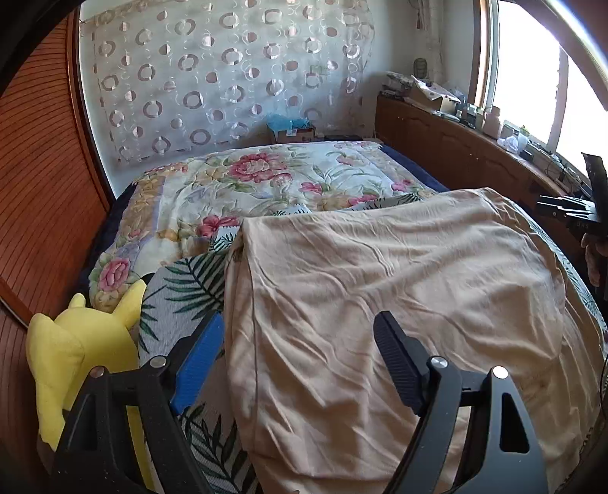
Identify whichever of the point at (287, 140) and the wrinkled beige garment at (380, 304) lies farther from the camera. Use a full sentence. Given the point at (287, 140) and the wrinkled beige garment at (380, 304), the farther one from the lens is the point at (287, 140).
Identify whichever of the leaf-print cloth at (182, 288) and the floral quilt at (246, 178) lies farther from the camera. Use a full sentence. Given the leaf-print cloth at (182, 288) and the floral quilt at (246, 178), the farther one from the lens is the floral quilt.
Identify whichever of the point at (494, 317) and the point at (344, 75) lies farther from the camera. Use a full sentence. Given the point at (494, 317) and the point at (344, 75), the farther one from the lens is the point at (344, 75).
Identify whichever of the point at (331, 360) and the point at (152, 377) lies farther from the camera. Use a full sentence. Given the point at (331, 360) and the point at (152, 377), the farther one from the lens is the point at (331, 360).
